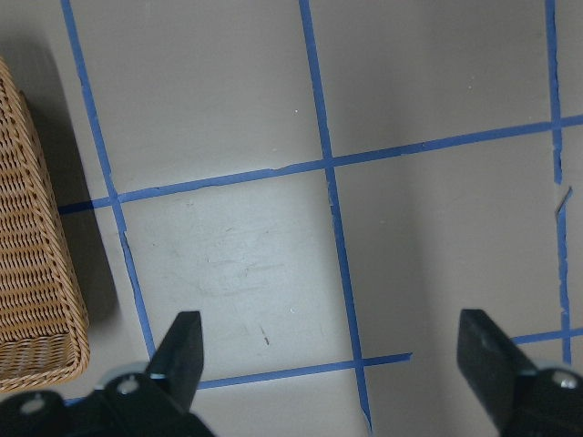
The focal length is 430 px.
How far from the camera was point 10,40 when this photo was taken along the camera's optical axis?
1.424ft

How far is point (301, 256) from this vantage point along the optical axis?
47.1 cm

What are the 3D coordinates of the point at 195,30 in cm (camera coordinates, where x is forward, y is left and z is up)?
(42.8, 10.4, 18.7)

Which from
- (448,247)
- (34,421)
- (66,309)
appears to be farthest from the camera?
(448,247)

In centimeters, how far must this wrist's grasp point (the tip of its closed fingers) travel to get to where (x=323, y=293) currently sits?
32.4

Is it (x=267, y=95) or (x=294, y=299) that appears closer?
(x=267, y=95)

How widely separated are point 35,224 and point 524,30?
53.6 cm

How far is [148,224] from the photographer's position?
1.537 ft

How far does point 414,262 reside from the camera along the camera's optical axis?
18.49 inches

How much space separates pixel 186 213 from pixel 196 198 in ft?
0.07

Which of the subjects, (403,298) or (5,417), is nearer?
(5,417)

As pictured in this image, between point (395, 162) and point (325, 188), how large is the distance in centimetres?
7.9

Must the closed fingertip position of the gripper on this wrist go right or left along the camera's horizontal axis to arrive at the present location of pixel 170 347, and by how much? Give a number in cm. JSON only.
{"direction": "left", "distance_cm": 4.7}

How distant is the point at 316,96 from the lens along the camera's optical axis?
43.8 centimetres

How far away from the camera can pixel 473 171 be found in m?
0.45

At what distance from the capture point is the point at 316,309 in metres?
0.48

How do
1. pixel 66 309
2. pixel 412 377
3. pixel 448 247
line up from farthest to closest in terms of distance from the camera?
pixel 412 377 > pixel 448 247 > pixel 66 309

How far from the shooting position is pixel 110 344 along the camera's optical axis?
49.7cm

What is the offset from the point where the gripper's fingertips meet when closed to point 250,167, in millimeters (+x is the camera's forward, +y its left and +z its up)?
(295, 63, 91)

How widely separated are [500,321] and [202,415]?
0.36 meters

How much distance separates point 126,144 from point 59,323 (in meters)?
0.21

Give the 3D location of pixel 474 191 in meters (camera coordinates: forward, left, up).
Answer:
(0.453, -0.186, 0.027)

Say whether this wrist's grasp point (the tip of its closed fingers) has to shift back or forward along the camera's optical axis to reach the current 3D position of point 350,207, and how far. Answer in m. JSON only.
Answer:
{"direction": "forward", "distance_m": 0.300}

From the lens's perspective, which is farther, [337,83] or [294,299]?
[294,299]

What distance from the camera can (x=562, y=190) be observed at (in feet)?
1.48

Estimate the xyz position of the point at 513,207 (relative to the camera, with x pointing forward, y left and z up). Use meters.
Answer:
(0.455, -0.229, 0.010)

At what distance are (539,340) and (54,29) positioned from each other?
621mm
